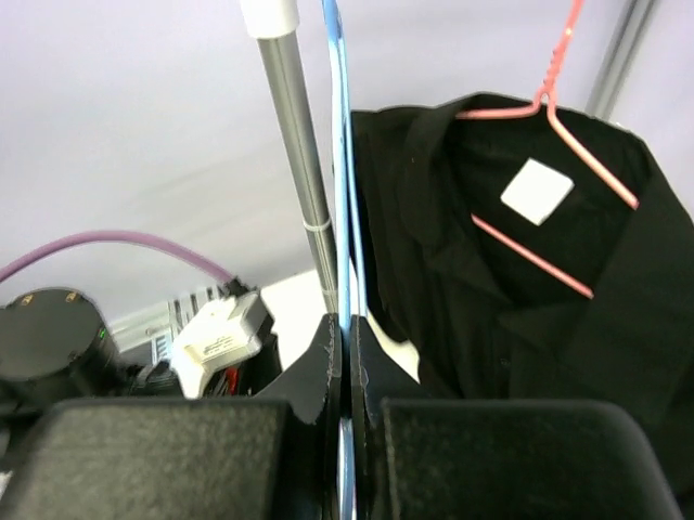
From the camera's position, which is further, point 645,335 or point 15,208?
point 15,208

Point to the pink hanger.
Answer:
(552, 85)

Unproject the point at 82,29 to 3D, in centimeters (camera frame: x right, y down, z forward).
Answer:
(-25.4, -22.3, 39.8)

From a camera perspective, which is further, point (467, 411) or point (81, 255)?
point (81, 255)

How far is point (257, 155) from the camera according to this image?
56.9 centimetres

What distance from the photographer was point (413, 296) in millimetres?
443

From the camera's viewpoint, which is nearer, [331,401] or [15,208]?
[331,401]

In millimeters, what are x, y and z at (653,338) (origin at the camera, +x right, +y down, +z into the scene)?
(165, 40, 229)

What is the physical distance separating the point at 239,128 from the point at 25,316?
36.1 cm

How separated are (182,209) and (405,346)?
37.6 cm

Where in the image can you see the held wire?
[345,238]

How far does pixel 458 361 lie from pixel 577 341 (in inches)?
8.03

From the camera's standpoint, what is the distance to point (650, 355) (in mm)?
234

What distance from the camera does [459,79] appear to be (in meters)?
0.594

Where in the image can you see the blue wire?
(338,163)

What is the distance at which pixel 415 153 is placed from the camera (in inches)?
12.49

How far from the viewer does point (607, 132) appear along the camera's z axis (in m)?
0.238

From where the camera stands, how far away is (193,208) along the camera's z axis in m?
0.599

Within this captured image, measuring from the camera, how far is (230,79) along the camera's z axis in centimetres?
47.9

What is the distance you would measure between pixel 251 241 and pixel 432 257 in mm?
413
